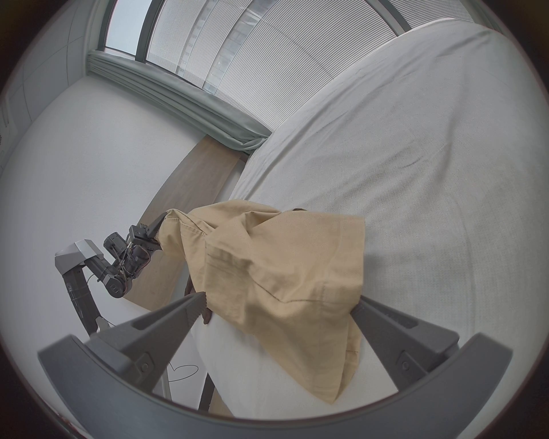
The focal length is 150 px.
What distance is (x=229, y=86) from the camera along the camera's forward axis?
3.132 ft

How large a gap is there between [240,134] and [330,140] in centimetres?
108.5

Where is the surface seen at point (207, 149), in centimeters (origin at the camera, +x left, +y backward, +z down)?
(58.6, -115.6, -60.9)

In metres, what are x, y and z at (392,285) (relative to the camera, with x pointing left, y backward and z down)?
(-0.119, -0.115, 0.066)

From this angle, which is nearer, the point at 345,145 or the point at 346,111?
the point at 345,145

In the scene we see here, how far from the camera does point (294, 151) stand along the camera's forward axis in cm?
49.4

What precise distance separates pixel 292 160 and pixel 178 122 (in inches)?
53.47

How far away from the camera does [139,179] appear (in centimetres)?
81.6

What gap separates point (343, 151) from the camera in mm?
275

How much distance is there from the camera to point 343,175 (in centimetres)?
24.7

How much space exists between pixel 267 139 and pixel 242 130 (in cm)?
23.7

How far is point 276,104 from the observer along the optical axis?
1033mm

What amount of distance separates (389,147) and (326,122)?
30.2 centimetres

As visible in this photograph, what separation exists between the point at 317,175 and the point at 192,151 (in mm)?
1193

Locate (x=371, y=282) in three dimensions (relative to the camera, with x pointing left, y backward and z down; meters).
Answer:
(-0.105, -0.136, 0.068)

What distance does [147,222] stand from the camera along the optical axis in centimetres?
77.1

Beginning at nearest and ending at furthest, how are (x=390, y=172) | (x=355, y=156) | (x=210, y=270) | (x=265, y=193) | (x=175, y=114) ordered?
(x=210, y=270) → (x=390, y=172) → (x=355, y=156) → (x=265, y=193) → (x=175, y=114)

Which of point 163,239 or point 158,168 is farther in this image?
point 158,168

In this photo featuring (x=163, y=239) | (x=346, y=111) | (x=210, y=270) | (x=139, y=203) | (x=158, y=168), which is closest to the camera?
(x=210, y=270)

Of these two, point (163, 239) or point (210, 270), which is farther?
point (163, 239)

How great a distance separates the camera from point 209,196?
3.508 ft

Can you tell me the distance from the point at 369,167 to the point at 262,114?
1.279 meters

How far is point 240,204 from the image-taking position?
267mm
